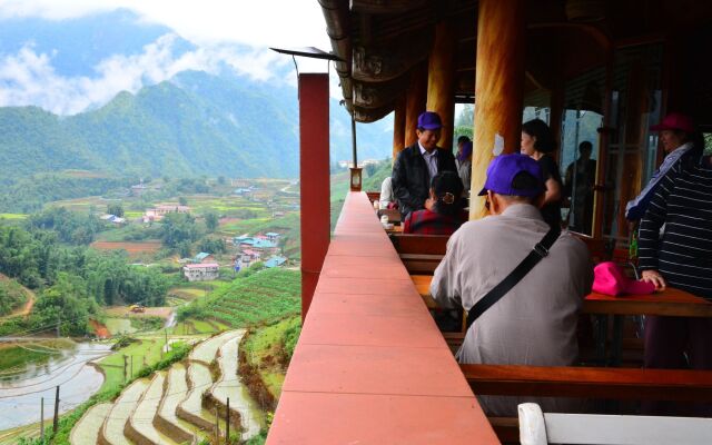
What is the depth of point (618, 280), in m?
2.685
